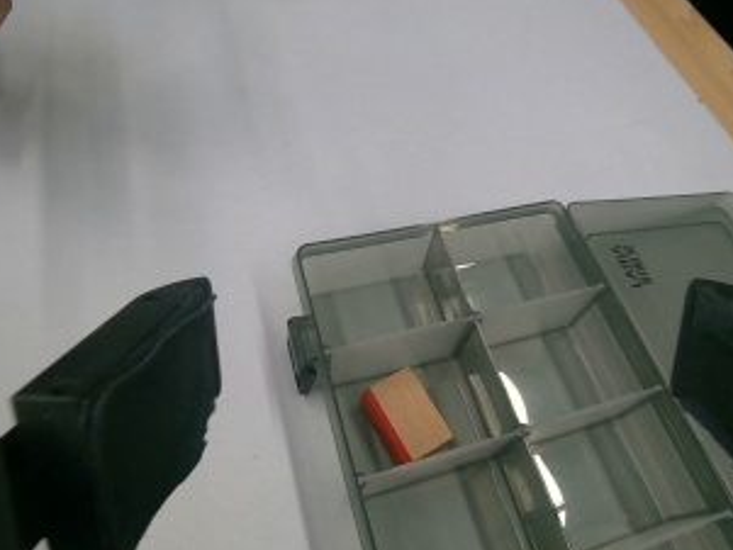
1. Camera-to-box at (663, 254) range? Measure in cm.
I'd say 28 cm.
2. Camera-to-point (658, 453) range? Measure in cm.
I'd say 22 cm.
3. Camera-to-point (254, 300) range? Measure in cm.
I'd say 26 cm.
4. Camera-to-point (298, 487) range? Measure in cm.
I'd say 22 cm.
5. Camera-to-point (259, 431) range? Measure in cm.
I'd say 23 cm.
